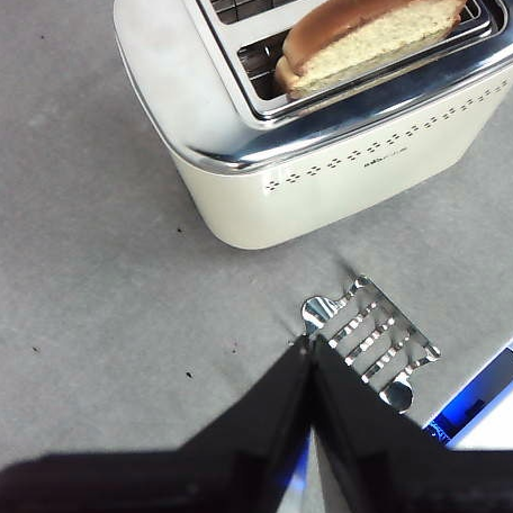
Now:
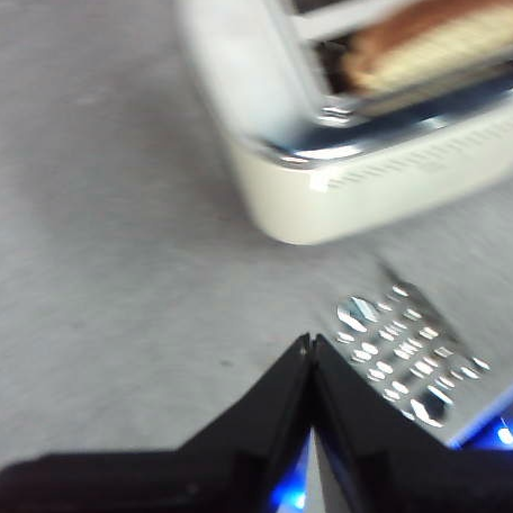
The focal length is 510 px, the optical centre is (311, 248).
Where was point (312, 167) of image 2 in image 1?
[253, 171]
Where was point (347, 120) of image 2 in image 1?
[283, 123]
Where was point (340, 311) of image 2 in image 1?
[304, 311]
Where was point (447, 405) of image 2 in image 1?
[413, 394]
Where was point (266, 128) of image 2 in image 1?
[201, 136]
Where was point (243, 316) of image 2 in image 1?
[206, 325]
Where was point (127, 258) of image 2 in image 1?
[84, 277]
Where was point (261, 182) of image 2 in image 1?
[207, 191]
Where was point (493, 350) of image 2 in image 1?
[455, 336]
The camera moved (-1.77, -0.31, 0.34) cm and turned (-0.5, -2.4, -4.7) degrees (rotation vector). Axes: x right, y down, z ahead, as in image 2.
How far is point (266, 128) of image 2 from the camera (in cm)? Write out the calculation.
Same point in image 1: (201, 136)
Lens distortion: small
Corrected for the turn = (201, 136) rotated by (0.5, 2.4, 4.7) degrees = (233, 124)
Parallax in x = 233 - 266 = -33 px
Pixels from centre = 233 - 311 = -78 px
Depth = (focal length * move right - pixels from centre * move ahead) / parallax = (510 * (-1.77) - (-78) * 0.34) / (-33) = (-902.7 - (-26.52)) / (-33) = -876.18 / (-33) = 26.6 cm
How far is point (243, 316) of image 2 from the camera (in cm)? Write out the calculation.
Same point in image 1: (206, 325)
Lens distortion: small
Corrected for the turn = (206, 325) rotated by (0.5, 2.4, 4.7) degrees = (222, 312)
Parallax in x = 222 - 243 = -21 px
Pixels from centre = 222 - 311 = -89 px
Depth = (focal length * move right - pixels from centre * move ahead) / parallax = (510 * (-1.77) - (-89) * 0.34) / (-21) = (-902.7 - (-30.26)) / (-21) = -872.44 / (-21) = 41.5 cm
